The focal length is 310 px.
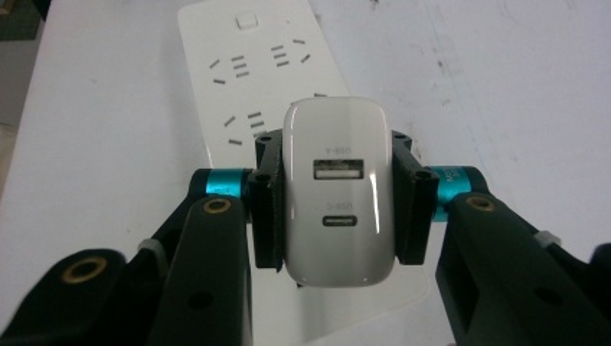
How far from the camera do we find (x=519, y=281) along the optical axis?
5.5 centimetres

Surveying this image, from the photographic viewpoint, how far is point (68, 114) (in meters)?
0.21

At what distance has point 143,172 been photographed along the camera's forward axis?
0.20 m

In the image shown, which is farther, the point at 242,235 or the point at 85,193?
the point at 85,193

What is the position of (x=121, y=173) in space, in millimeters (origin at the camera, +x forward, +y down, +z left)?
(196, 0, 115)

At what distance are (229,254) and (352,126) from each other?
0.192 ft

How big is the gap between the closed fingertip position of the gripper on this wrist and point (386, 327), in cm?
9.5

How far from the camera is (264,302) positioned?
0.16 metres

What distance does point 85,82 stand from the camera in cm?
22.2

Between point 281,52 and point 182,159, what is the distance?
0.301 feet

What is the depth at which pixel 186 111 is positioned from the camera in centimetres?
21.2

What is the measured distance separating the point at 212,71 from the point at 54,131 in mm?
120

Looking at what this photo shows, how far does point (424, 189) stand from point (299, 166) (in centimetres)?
3.8

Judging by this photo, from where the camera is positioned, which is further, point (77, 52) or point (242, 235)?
point (77, 52)

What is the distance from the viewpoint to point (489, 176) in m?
0.19

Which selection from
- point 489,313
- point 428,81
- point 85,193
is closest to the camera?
point 489,313

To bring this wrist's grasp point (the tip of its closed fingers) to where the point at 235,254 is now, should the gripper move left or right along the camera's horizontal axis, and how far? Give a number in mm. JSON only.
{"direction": "left", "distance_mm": 23}

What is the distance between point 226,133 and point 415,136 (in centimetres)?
11.9

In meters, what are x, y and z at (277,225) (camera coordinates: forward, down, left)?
(0.091, 0.015, 0.008)

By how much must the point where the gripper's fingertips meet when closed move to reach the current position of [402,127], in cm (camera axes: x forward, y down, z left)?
(9.3, -3.8, -5.5)

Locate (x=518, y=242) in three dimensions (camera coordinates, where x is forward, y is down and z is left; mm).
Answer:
(64, 14, -44)

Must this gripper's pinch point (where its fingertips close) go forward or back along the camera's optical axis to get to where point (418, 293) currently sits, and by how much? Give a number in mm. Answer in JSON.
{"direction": "forward", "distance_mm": 39}

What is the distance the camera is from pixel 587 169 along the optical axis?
192 mm

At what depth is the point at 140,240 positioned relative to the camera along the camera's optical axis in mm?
181

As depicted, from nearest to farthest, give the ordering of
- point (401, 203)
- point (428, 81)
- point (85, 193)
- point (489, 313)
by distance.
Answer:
point (489, 313)
point (401, 203)
point (85, 193)
point (428, 81)

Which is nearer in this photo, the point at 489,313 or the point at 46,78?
the point at 489,313
